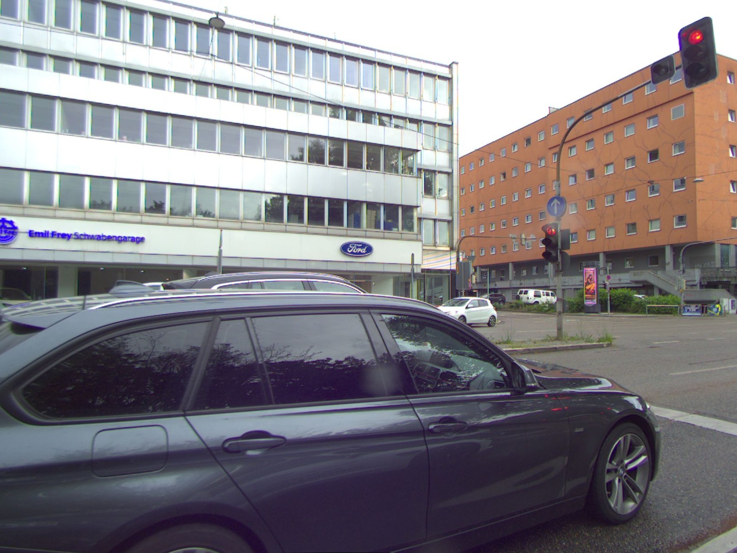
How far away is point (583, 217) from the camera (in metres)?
63.4

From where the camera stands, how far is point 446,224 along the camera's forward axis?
114ft

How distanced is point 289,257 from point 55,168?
39.6ft

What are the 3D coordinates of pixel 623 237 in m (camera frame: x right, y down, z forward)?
(31.55, -4.61, 58.07)

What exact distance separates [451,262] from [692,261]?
3654cm

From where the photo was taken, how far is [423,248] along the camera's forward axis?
33.1 meters

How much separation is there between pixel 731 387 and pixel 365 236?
21.5 meters

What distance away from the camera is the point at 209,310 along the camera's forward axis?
1858 mm

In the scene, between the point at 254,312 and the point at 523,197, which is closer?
the point at 254,312

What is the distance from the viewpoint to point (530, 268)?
77.0m

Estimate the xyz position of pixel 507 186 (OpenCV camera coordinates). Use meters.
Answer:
(22.97, -14.22, 76.67)

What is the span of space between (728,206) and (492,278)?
3287 cm

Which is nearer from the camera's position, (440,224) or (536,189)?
(440,224)

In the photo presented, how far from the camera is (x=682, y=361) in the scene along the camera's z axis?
32.5ft

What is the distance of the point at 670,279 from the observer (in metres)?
52.1

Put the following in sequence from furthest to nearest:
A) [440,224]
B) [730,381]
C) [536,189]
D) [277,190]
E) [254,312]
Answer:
[536,189], [440,224], [277,190], [730,381], [254,312]

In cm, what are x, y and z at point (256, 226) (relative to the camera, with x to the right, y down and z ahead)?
(-622, -264, 2477)

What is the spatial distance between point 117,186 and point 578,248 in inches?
2273

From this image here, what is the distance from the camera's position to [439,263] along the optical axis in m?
33.7

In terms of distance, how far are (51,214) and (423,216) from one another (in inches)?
943

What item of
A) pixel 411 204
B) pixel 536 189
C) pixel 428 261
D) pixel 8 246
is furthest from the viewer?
pixel 536 189

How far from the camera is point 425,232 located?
116 feet

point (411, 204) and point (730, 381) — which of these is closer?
point (730, 381)
